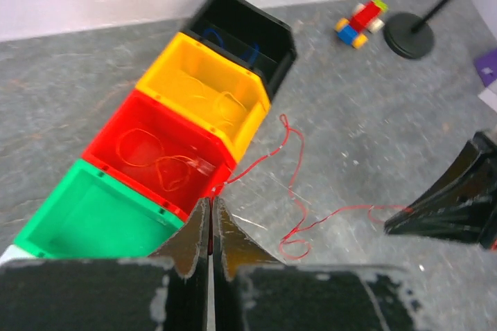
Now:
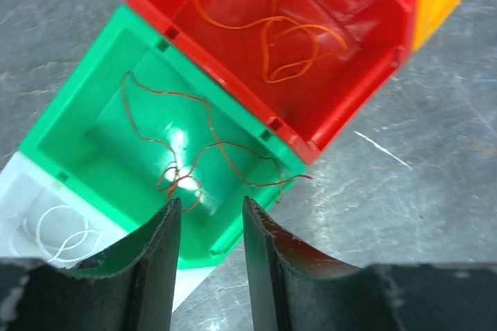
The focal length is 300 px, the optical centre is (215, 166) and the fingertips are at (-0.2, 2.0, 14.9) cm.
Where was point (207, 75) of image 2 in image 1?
[126, 185]
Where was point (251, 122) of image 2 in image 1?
[152, 205]
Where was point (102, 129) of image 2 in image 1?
[64, 234]
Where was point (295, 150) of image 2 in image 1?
[181, 218]
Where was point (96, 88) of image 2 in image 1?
[63, 204]
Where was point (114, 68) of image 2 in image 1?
[74, 193]
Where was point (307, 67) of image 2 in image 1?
[187, 180]
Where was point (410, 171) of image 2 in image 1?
[267, 231]
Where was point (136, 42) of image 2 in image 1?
[86, 177]
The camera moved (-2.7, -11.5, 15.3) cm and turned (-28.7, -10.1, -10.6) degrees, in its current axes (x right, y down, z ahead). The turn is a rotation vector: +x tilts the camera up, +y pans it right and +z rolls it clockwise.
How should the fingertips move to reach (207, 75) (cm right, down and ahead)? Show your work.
In image 1: (126, 185)
Lens distortion: small
With the camera's turn undone = (126, 185) rotated by (28.7, 10.1, 10.6) degrees = (188, 15)
Disparity in y = 15 − 75 = -60 px
Pixels from centre = 15 − 166 = -151 px
Depth = (focal length × move down − pixels from centre × move ahead) / disparity = (300 × (-11.5) − (-151) × 15.3) / (-60) = (-3450 − (-2310.3)) / (-60) = -1139.7 / (-60) = 19.0 cm
Right of the camera = (x − centre x) × depth / focal length = (207 − 215) × 19.0 / 300 = -0.5 cm
Down from the camera = (y − centre y) × depth / focal length = (75 − 166) × 19.0 / 300 = -5.8 cm
From the fingertips = (right, down, depth) − fingertips = (-0.5, -5.8, 19.0) − (-0.2, 2.0, 14.9) = (-0.3, -7.8, 4.1) cm
Would the fingertips close on that exact spot? no
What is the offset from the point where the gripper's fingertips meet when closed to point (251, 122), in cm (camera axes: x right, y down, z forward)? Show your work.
In image 1: (152, 205)
Lens distortion: small
With the camera's turn undone = (152, 205) rotated by (28.7, 10.1, 10.6) degrees = (212, 42)
Disparity in y = 42 − 122 = -80 px
Pixels from centre = 42 − 166 = -124 px
Depth = (focal length × move down − pixels from centre × move ahead) / disparity = (300 × (-11.5) − (-124) × 15.3) / (-80) = (-3450 − (-1897.2)) / (-80) = -1552.8 / (-80) = 19.4 cm
Right of the camera = (x − centre x) × depth / focal length = (251 − 215) × 19.4 / 300 = 2.3 cm
Down from the camera = (y − centre y) × depth / focal length = (122 − 166) × 19.4 / 300 = -2.8 cm
From the fingertips = (right, down, depth) − fingertips = (2.3, -2.8, 19.4) − (-0.2, 2.0, 14.9) = (2.5, -4.8, 4.5) cm
Would the fingertips close on that exact spot? no
